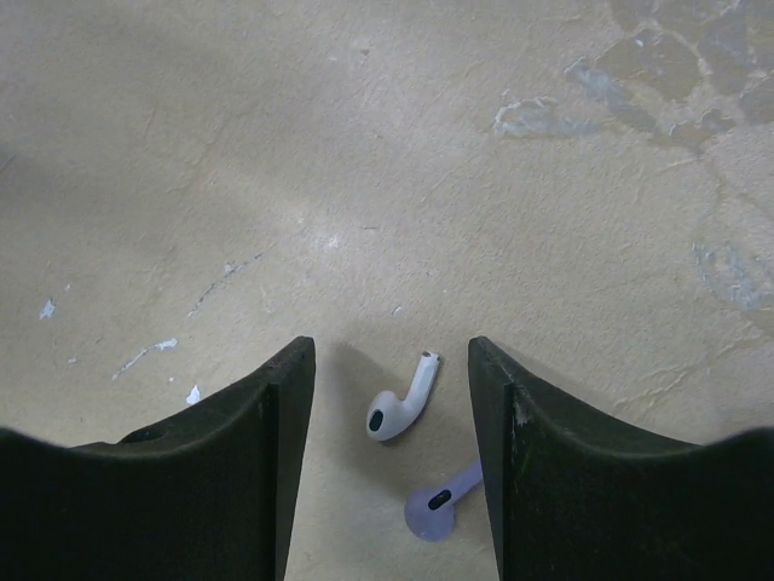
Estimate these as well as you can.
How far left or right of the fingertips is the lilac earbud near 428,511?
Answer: Right by 1.2 centimetres.
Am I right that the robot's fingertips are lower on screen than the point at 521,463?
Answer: No.
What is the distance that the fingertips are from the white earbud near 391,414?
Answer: 2.4 centimetres.
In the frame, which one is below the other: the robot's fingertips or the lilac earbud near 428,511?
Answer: The lilac earbud near 428,511.
